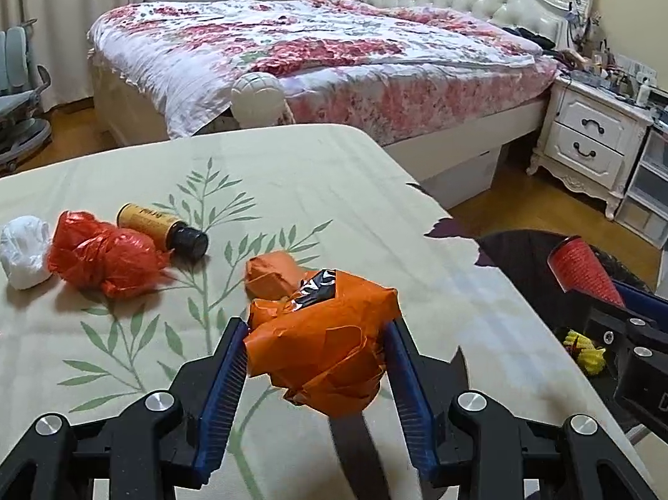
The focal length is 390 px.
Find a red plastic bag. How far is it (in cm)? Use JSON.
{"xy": [102, 259], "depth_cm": 20.2}
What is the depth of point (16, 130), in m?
1.783
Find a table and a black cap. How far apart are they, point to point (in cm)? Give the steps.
Table: at (67, 181), depth ≈ 32.0 cm
Black cap: at (190, 242), depth ≈ 23.4 cm
Difference in the image plane ≈ 17.7 cm
Depth difference = 32.0 - 23.4 = 8.6 cm
Total distance = √(difference in the image plane² + depth difference²) = √(17.7² + 8.6²) = 19.7 cm
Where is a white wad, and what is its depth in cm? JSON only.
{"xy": [24, 249], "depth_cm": 19.7}
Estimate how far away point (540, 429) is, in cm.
6.8
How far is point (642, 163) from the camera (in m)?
1.298
